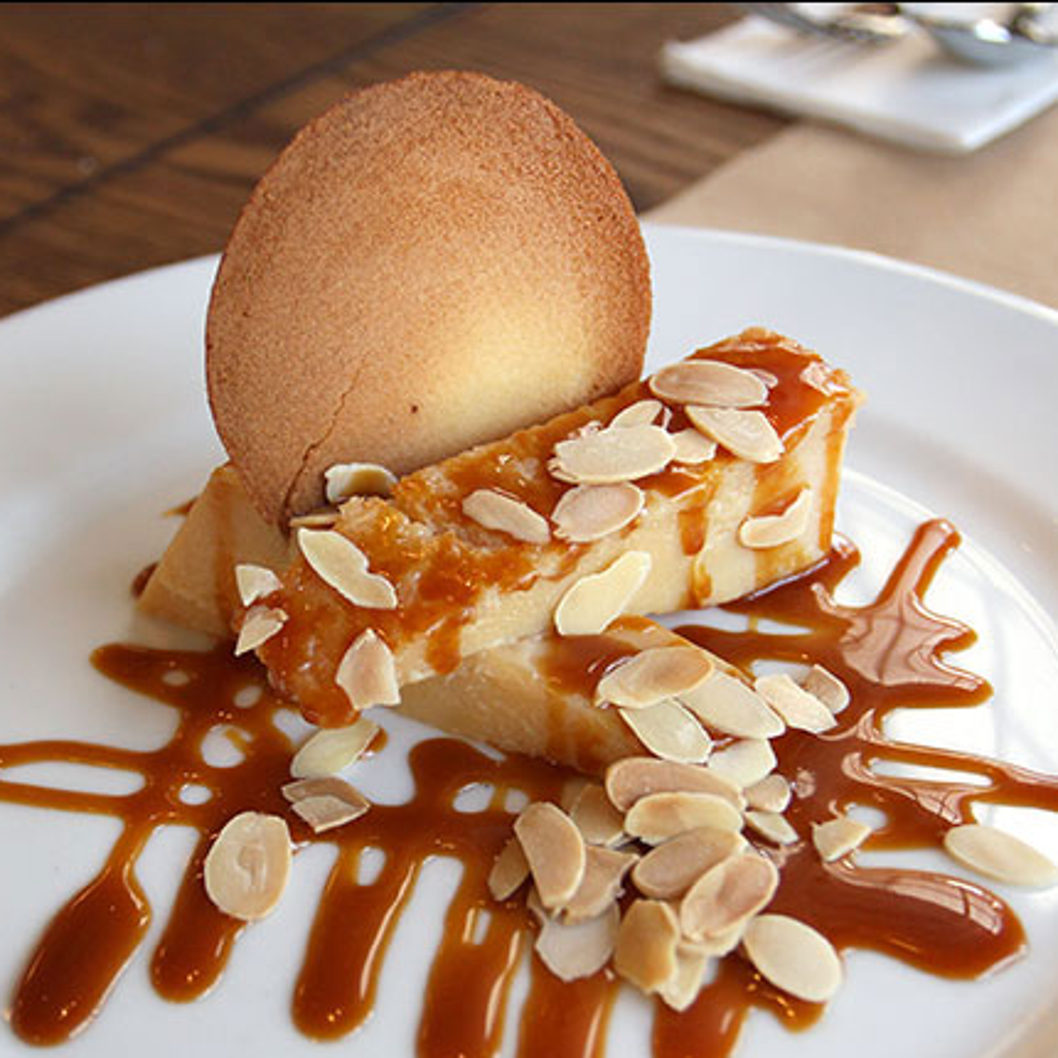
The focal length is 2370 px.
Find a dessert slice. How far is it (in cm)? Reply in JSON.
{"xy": [495, 677], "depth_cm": 39.4}
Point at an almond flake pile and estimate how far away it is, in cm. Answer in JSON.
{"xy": [665, 882], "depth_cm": 36.2}
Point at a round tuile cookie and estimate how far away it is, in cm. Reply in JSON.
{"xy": [419, 286], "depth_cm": 39.9}
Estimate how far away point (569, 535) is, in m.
0.392
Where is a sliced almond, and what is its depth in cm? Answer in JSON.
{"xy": [663, 781], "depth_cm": 37.5}
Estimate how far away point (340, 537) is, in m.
0.390
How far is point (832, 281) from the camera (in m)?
0.479
